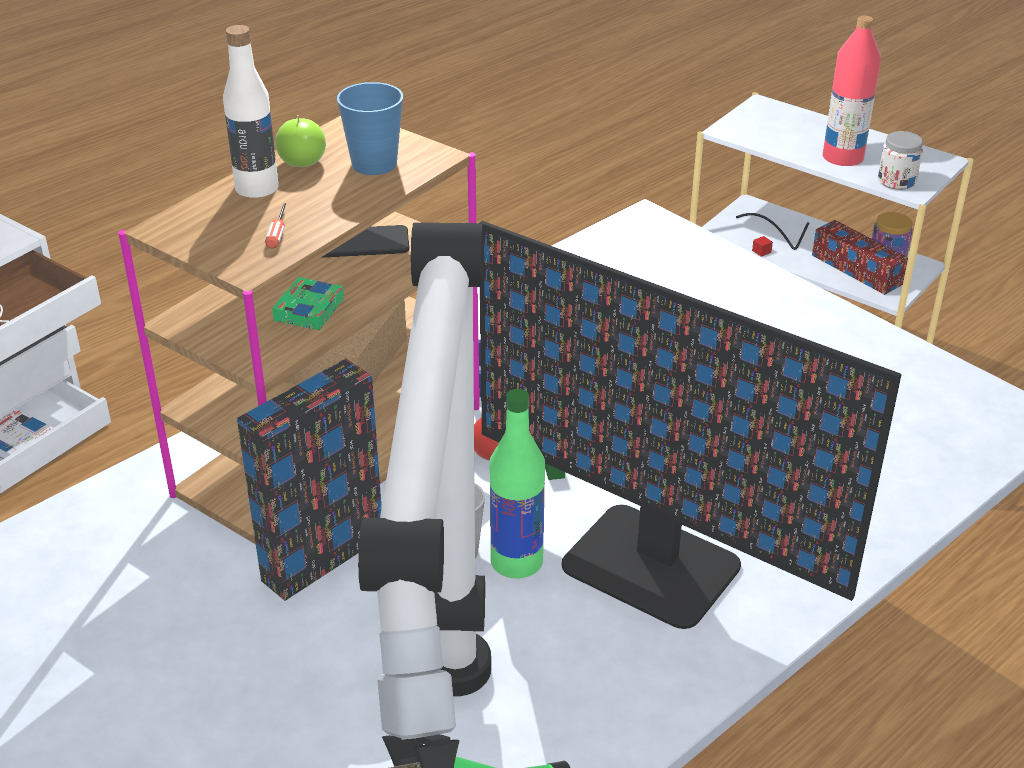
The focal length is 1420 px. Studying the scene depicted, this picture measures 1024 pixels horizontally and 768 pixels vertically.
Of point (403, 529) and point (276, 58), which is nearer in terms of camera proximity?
point (403, 529)

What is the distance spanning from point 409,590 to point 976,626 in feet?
6.73

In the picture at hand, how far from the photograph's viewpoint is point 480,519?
200.6 centimetres

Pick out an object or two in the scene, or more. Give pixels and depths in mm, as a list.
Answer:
- box (311,475): 1908 mm

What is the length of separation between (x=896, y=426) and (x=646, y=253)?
25.04 inches

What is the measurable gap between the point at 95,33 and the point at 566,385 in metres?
4.15

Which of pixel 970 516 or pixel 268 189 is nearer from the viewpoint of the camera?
pixel 268 189

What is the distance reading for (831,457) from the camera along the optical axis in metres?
1.74

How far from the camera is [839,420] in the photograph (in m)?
1.70

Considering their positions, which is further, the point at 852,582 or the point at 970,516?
the point at 970,516

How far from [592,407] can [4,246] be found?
6.338ft

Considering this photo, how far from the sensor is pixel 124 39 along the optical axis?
5441 millimetres

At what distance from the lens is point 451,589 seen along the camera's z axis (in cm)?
176.4

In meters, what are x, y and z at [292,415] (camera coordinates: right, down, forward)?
(-0.284, 0.041, 1.838)

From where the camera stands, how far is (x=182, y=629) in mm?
1945

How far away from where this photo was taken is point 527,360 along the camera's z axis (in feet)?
6.45

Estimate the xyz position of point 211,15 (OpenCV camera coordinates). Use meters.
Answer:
(-1.190, -1.460, 5.623)

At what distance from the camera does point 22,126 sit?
4873 millimetres
